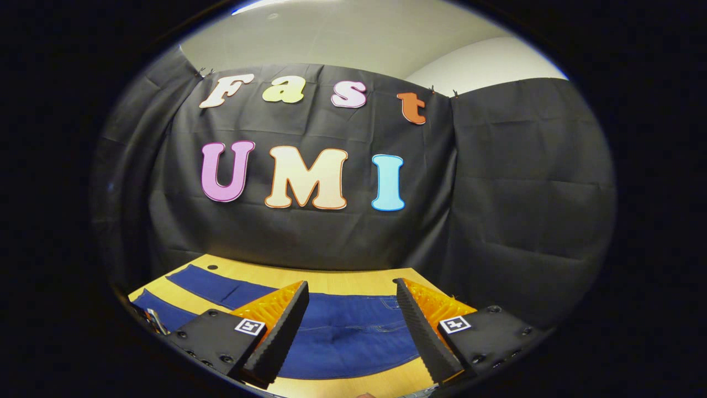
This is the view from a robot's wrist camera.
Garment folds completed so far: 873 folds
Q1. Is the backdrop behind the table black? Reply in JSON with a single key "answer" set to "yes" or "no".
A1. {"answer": "yes"}

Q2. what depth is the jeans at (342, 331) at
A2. 0.357 meters

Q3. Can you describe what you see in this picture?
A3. Through a round fisheye view, my two gripper fingers reach toward a wooden table with dark blue fabric laid on it, in front of a black cloth backdrop with colorful letters spelling "Fast UMI".

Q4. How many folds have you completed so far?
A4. 873 folds

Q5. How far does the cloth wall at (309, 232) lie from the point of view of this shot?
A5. 0.741 meters

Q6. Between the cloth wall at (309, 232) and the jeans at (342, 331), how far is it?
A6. 0.488 meters

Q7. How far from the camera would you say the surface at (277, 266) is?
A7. 0.743 meters

